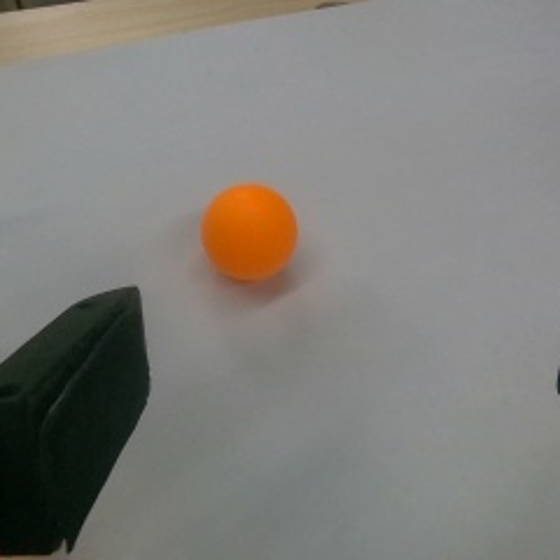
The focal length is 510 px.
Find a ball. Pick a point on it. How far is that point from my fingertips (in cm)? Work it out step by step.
Where the fingertips would meet: at (349, 309), depth ~ 11.2 cm
Ball: at (248, 232), depth ~ 19.5 cm
Ahead = object depth - fingertip depth = 19.5 - 11.2 = 8.3 cm
Right of the fingertips ~ -3.1 cm
Down from the fingertips ~ -2.5 cm
Straight-line distance = sqrt(ahead**2 + right**2 + down**2) = sqrt(8.3**2 + (-3.1)**2 + (-2.5)**2) = 9.2 cm
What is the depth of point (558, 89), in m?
0.357
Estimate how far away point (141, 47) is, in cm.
31.4
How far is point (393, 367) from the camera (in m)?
0.205
